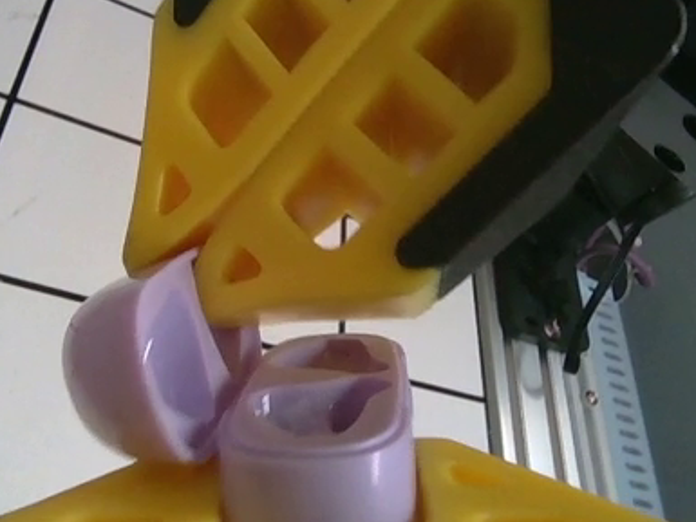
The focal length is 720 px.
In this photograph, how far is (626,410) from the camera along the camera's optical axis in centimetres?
49.9

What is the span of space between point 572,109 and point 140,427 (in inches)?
2.23

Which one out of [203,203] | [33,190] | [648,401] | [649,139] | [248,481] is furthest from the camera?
[648,401]

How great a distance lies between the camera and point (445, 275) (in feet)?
0.273

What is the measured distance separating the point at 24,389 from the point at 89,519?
26.0cm

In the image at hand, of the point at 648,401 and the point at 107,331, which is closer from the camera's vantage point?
the point at 107,331

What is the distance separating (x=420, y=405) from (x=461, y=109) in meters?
0.344

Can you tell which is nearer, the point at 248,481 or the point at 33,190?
the point at 248,481

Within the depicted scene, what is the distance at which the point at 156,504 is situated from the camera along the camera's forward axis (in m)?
0.071

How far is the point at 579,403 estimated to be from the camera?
18.76 inches

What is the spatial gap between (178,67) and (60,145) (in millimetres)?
299

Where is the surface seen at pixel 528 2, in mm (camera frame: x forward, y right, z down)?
(76, 20, -28)

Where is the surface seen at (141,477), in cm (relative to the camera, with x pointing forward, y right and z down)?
(7.7, -2.2, 2.3)

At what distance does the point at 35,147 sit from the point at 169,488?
0.321 metres

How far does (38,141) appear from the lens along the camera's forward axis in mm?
355

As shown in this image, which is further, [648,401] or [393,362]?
[648,401]

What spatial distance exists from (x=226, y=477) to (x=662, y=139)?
95mm

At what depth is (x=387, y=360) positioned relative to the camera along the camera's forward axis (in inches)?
3.42

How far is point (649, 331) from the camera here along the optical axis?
0.563 meters

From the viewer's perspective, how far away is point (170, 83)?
92 mm

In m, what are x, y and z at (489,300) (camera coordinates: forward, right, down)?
(0.471, 0.091, 0.025)

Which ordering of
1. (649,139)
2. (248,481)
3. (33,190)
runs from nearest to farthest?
(248,481), (649,139), (33,190)

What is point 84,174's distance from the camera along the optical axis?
360mm
